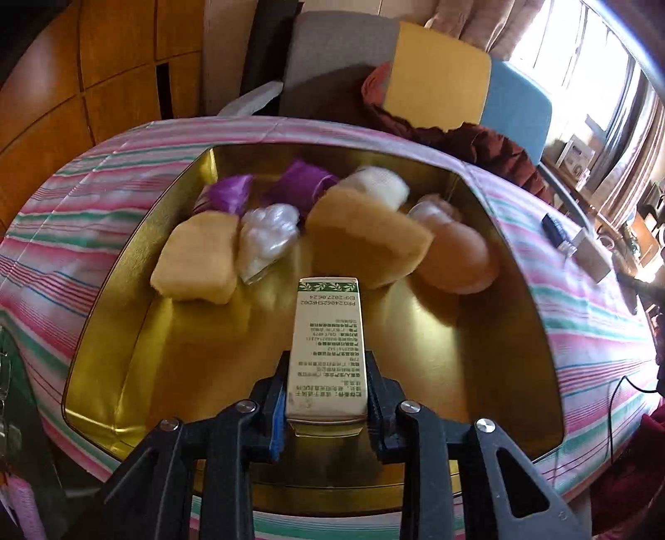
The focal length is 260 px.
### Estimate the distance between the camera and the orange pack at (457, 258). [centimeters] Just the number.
16.9

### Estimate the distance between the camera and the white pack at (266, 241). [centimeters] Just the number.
15.2

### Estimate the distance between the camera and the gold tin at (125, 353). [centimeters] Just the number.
12.6

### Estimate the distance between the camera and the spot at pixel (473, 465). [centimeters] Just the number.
5.2

